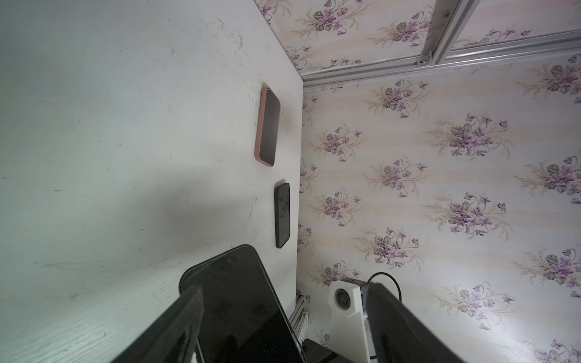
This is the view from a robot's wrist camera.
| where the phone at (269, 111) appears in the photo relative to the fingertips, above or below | above |
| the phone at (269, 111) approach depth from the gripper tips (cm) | 38.5 |
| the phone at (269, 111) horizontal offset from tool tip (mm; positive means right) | -37 |
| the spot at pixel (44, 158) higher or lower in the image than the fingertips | higher |
